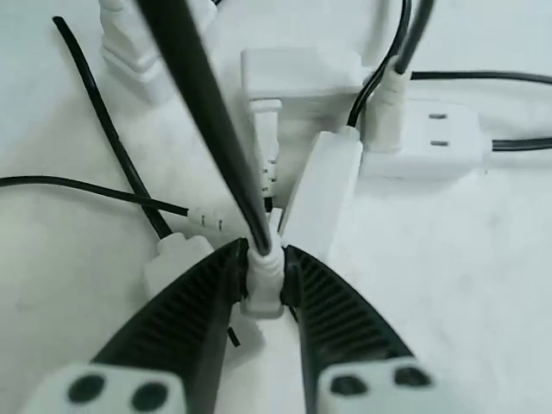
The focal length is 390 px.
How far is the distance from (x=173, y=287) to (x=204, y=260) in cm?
1.8

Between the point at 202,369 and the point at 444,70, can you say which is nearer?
the point at 202,369

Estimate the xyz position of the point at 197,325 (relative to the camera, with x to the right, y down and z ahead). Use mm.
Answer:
(-18, 30, 95)

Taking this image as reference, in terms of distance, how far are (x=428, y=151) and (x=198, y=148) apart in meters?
0.101

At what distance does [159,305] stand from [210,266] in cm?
2.3

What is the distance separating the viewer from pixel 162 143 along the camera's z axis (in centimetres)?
18.5

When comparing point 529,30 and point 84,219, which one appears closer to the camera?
point 84,219

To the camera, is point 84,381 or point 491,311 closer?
point 84,381

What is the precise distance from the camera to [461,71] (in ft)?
0.651

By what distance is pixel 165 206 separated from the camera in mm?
164

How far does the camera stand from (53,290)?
0.537 feet

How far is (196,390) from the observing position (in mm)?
78

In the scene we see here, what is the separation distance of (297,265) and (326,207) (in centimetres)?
3.0

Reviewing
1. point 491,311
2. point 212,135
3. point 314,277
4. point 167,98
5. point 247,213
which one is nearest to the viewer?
point 212,135

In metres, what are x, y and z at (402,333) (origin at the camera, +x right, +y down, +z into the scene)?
(0.052, 0.052, 0.155)

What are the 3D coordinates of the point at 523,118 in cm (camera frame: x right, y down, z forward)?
(12.2, -4.0, 19.0)

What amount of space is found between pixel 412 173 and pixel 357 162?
0.034 meters

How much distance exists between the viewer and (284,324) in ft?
0.514

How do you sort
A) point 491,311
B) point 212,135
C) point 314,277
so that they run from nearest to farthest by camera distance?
point 212,135 < point 314,277 < point 491,311

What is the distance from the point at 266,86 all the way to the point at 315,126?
3.3 cm

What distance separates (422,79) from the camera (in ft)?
0.649

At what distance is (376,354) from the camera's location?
85 millimetres

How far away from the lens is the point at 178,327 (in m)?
0.093
